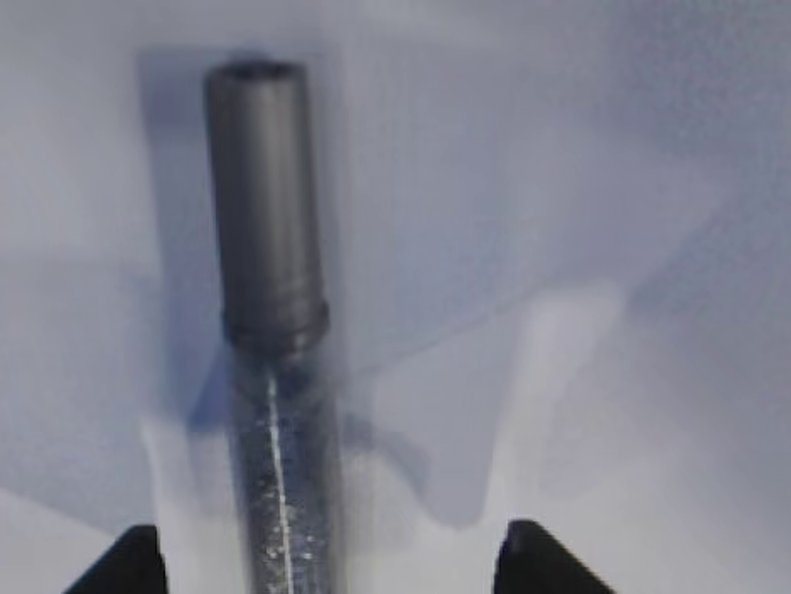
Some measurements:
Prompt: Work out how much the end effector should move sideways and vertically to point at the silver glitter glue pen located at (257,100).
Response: 0.7 centimetres left; 6.3 centimetres up

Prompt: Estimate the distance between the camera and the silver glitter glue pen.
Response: ~9.2 centimetres

